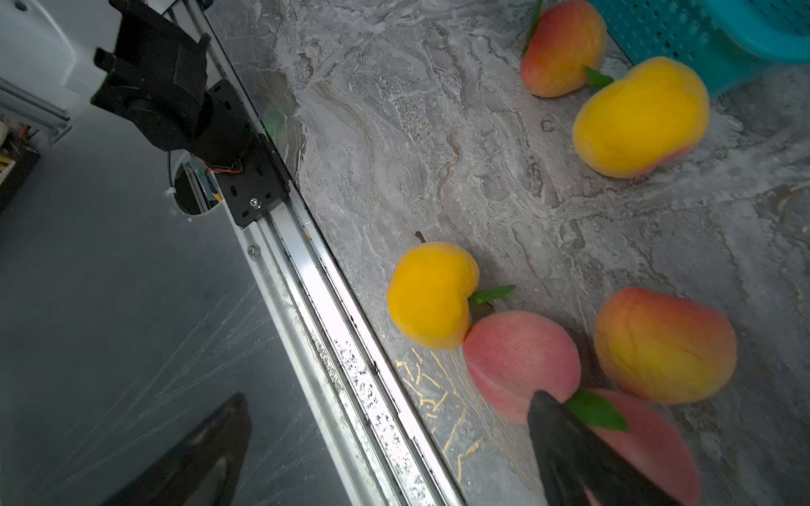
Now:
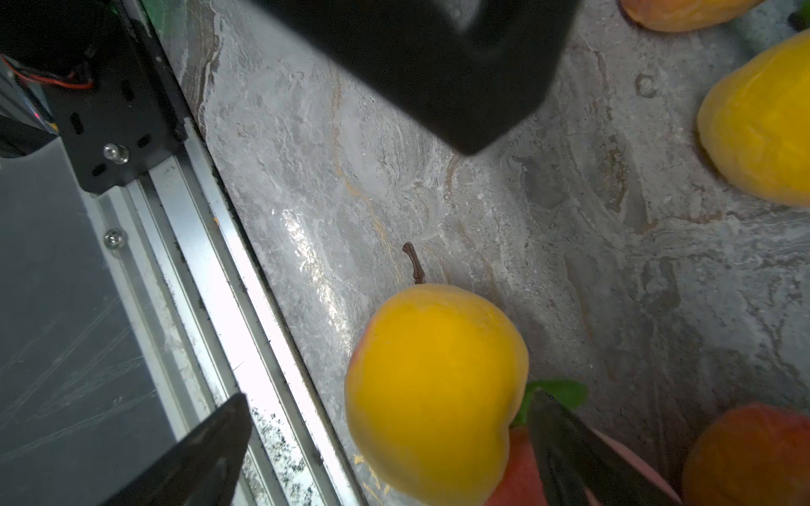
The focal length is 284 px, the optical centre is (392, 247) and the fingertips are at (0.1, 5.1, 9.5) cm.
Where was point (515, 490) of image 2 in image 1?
[477, 334]
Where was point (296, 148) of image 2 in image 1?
[351, 188]
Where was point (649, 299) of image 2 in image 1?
[566, 245]
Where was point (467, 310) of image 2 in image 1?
[445, 248]
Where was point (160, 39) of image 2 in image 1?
[273, 141]
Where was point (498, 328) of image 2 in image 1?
[457, 253]
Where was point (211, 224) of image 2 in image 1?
[305, 236]
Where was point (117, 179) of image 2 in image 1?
[254, 218]
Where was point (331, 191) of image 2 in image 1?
[372, 208]
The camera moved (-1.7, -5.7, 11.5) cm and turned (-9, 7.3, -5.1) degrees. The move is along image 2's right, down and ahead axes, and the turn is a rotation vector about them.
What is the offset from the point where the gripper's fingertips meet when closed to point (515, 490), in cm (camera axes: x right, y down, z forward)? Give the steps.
Same point in image 1: (477, 334)
Lens distortion: small
Corrected for the turn = (477, 334) rotated by (9, -7.3, 5.1) degrees = (431, 291)
Parallax in y = 291 - 490 = -199 px
Pixels from centre = 291 - 247 = 44 px
Depth = (focal length × move down - pixels from centre × move ahead) / parallax = (284 × (-5.7) - 44 × 11.5) / (-199) = (-1618.8 - 506) / (-199) = -2124.8 / (-199) = 10.7 cm
Right of the camera ≈ 4.7 cm
Down from the camera ≈ 8.6 cm
From the fingertips = (right, down, depth) - fingertips = (4.7, 8.6, 10.7) - (0.1, 5.1, 9.5) = (4.6, 3.5, 1.2) cm
Between the fingers? no
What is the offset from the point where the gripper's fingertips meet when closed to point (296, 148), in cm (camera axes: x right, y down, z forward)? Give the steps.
Same point in image 1: (351, 188)
Lens distortion: small, but non-square pixels can throw off triangulation
Estimated depth ≈ 18.2 cm
Right of the camera ≈ -6.1 cm
Down from the camera ≈ -5.9 cm
From the fingertips = (right, down, depth) - fingertips = (-6.1, -5.9, 18.2) - (0.1, 5.1, 9.5) = (-6.2, -11.0, 8.7) cm
Between the fingers? no
